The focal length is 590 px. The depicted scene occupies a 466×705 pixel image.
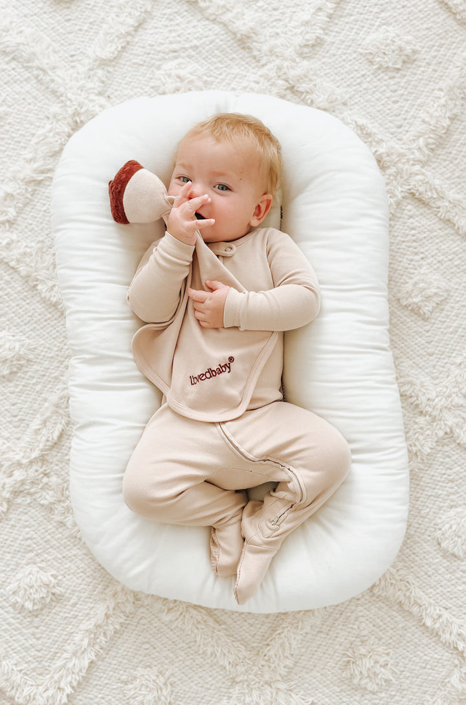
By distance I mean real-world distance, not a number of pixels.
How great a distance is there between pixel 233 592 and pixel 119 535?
243 millimetres

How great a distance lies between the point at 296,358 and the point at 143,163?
1.63 feet

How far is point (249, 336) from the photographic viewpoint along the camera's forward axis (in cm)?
113

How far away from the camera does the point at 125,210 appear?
109cm

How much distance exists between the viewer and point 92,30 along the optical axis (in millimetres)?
1319

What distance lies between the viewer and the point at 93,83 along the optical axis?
51.6 inches

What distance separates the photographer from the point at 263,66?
1.33 m

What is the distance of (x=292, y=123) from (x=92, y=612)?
1.08 meters

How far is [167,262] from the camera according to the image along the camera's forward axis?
41.6 inches

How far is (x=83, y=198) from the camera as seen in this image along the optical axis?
1163mm

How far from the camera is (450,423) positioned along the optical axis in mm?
1270

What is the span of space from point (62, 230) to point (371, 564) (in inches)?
34.8

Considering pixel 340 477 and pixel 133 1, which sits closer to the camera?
pixel 340 477

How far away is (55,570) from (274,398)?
591mm

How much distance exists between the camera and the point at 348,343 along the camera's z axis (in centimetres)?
117

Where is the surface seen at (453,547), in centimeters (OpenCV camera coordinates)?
(47, 41, 125)

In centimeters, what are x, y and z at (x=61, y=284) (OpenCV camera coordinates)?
(-34, -13, 118)

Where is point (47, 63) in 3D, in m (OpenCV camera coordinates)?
(-0.41, -0.64, 1.31)

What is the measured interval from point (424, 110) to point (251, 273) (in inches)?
22.8
